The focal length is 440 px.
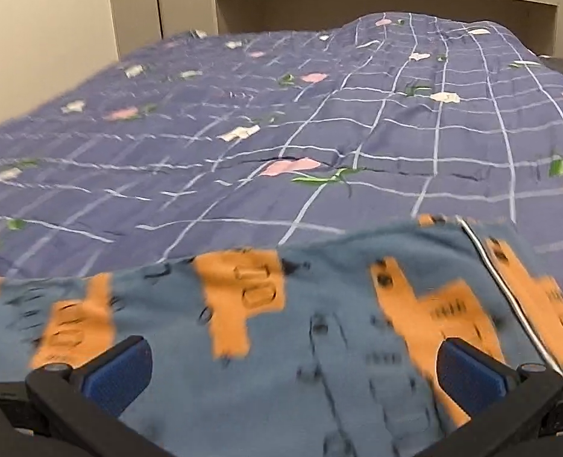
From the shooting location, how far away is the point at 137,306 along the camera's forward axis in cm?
22.7

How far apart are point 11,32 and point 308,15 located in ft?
4.047

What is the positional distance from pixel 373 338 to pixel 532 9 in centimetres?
182.1

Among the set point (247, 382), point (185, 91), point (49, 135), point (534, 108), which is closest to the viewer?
point (247, 382)

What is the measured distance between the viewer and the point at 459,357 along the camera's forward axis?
0.358ft

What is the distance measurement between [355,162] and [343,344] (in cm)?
21.0

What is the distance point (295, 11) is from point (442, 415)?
1926 mm

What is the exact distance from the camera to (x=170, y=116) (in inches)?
22.60

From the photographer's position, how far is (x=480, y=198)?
0.305 metres

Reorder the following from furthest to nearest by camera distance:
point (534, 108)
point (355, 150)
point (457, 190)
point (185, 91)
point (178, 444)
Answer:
point (185, 91) → point (534, 108) → point (355, 150) → point (457, 190) → point (178, 444)

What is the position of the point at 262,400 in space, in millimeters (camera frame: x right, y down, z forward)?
(-8, 71, 176)

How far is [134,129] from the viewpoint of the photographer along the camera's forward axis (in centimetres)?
54.5

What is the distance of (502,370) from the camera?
9.0 cm

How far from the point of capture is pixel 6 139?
1.961 feet

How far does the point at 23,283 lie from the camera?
0.860 ft

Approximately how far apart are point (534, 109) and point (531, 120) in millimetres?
37

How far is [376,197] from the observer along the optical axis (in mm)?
314

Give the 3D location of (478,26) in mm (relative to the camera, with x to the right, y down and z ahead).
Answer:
(482, -500, 946)

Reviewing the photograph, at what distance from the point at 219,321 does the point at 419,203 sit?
0.170 m

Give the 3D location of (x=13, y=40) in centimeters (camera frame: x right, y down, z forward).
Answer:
(-104.2, -73.0, 139.6)

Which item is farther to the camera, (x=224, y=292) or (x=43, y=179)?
(x=43, y=179)

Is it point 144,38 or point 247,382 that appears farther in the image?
point 144,38

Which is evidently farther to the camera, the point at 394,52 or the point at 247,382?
the point at 394,52
